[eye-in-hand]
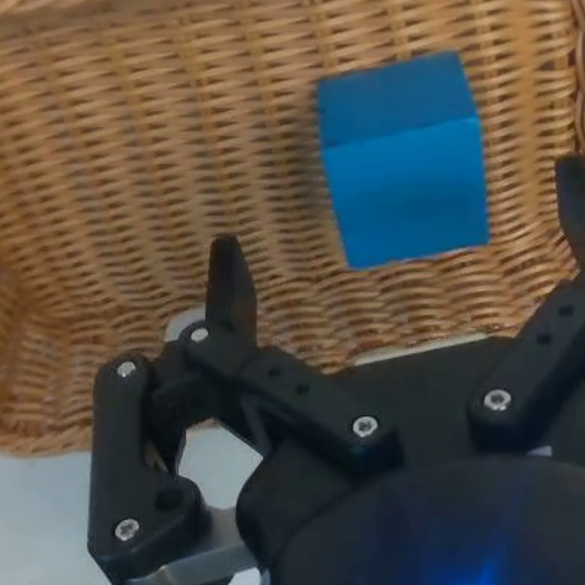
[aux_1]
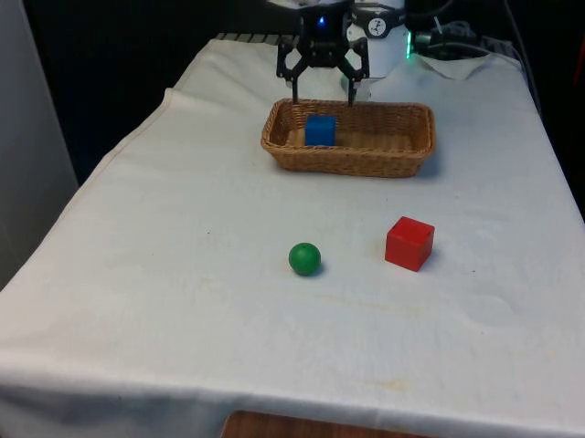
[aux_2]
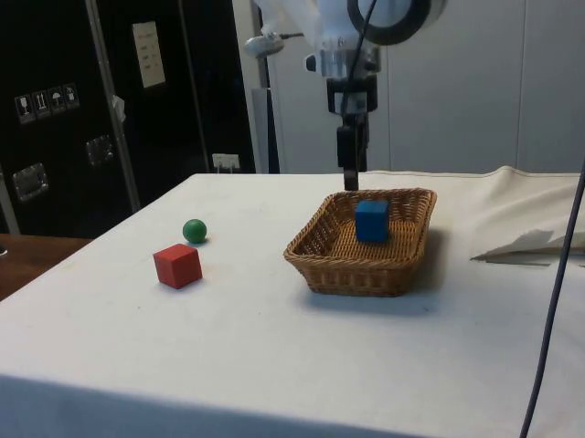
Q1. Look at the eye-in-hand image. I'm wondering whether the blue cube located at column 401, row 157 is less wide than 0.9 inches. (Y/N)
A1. N

